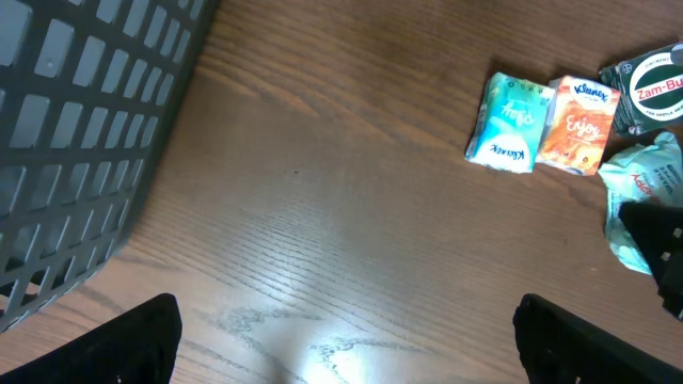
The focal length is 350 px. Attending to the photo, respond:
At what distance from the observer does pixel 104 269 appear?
0.340m

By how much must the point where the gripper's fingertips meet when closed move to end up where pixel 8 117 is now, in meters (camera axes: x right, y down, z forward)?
(-0.141, -0.065, 0.049)

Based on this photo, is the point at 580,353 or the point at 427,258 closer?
the point at 580,353

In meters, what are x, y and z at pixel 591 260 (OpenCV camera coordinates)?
(0.232, 0.064, 0.323)

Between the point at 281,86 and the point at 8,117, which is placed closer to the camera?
the point at 8,117

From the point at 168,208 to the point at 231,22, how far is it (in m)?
0.185

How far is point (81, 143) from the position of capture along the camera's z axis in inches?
7.76

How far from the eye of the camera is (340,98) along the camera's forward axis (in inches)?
12.56

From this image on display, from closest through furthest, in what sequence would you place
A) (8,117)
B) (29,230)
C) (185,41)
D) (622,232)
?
(8,117), (29,230), (185,41), (622,232)

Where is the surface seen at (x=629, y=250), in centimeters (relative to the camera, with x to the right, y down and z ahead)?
(24.8, 5.0, 30.0)

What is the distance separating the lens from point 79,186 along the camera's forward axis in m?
0.213

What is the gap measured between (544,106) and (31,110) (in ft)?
1.090

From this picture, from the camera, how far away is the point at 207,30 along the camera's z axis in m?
0.318

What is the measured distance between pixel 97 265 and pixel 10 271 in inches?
4.20

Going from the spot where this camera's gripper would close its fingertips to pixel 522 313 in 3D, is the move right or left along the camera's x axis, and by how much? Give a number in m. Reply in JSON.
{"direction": "right", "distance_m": 0.048}

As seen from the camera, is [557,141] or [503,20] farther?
[503,20]

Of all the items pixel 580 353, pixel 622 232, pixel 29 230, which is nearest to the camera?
pixel 580 353

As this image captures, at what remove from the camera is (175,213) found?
1.095 feet

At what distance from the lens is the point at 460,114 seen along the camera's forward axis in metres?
0.316

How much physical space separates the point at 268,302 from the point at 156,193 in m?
0.151

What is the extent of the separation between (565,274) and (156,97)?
0.388 meters

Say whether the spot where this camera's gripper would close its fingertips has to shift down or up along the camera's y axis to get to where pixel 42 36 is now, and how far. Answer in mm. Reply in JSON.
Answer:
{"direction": "up", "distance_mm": 100}

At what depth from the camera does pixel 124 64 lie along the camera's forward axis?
20.6cm

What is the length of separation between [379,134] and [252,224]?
0.147m

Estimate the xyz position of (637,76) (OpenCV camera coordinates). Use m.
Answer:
(0.243, -0.097, 0.285)

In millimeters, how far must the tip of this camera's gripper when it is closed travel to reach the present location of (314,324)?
262

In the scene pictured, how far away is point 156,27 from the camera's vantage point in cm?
22.3
